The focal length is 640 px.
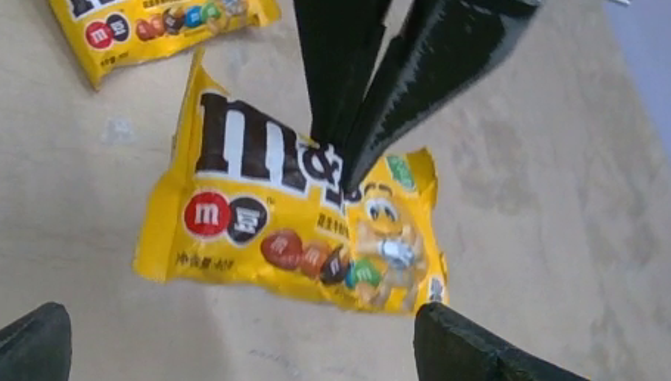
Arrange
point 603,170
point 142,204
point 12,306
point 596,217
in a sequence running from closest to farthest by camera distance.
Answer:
point 12,306
point 142,204
point 596,217
point 603,170

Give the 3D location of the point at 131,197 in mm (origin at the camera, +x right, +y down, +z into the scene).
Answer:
(-92, 3, 282)

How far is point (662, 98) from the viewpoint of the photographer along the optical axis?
659 mm

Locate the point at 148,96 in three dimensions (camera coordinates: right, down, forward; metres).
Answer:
(-0.092, -0.046, 0.309)

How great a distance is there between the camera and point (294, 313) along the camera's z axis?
310 millimetres

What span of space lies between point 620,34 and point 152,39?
0.519m

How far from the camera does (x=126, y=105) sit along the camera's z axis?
30.0cm

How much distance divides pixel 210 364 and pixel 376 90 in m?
0.156

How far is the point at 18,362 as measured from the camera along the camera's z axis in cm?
10.6

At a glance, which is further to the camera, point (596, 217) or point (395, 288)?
point (596, 217)

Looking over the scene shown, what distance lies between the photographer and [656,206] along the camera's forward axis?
22.80 inches

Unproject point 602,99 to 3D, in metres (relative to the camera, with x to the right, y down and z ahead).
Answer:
(0.227, -0.076, 0.596)

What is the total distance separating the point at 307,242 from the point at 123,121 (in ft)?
0.520

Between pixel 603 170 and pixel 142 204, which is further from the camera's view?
pixel 603 170

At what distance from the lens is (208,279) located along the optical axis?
15.7 centimetres

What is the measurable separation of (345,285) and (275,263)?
0.028m

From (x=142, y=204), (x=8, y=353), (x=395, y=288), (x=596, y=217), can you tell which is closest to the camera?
(x=8, y=353)

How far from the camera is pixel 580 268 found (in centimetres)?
47.4

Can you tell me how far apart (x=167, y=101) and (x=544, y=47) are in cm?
36.8

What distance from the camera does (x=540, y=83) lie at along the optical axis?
54.3 cm

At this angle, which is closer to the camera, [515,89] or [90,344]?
[90,344]

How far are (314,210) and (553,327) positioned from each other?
302mm

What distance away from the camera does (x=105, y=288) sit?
10.13 inches
